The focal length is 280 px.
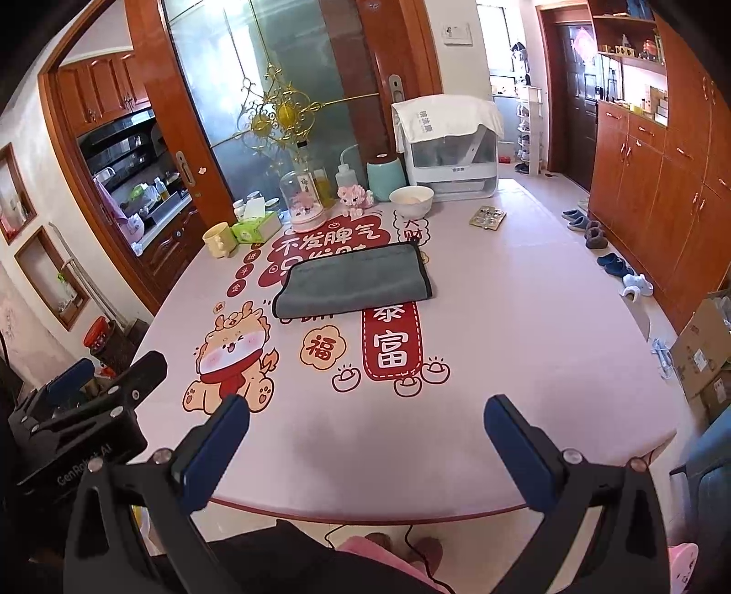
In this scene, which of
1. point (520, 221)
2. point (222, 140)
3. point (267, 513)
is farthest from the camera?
point (222, 140)

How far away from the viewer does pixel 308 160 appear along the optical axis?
0.793 m

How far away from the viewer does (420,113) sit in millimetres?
557

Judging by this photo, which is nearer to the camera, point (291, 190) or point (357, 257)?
point (357, 257)

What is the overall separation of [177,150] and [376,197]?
79.7 cm

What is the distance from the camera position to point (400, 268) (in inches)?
21.57

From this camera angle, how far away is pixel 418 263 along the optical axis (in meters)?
0.548

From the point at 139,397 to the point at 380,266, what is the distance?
50.9 centimetres

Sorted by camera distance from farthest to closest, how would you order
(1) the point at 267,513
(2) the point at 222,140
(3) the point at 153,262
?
(3) the point at 153,262, (2) the point at 222,140, (1) the point at 267,513

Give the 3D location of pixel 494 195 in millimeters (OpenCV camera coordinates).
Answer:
(385, -358, 724)

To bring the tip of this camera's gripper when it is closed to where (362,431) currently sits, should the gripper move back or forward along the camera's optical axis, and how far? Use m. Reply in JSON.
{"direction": "forward", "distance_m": 0.227}

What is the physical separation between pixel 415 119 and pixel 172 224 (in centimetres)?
175.0

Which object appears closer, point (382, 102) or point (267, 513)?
point (267, 513)

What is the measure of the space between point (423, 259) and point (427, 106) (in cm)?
41.2

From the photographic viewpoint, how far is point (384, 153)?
805mm

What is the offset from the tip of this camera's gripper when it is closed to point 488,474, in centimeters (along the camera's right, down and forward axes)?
(14.9, 16.0, 14.9)

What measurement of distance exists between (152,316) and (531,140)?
3755 mm

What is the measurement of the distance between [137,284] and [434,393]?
63.83 inches

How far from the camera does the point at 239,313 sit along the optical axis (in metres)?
0.586

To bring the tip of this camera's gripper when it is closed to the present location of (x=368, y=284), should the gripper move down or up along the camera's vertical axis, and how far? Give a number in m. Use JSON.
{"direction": "up", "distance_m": 0.093}

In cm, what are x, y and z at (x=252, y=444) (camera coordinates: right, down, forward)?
(-17.3, 19.8, 36.6)

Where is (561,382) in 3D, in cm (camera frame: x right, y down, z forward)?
(28.6, 10.0, 32.9)

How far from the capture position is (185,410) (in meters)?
0.428

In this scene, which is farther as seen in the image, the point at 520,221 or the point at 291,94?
the point at 291,94

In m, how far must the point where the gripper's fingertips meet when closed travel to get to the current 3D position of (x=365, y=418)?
0.263

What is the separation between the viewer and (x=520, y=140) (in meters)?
2.343

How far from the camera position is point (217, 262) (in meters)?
0.788
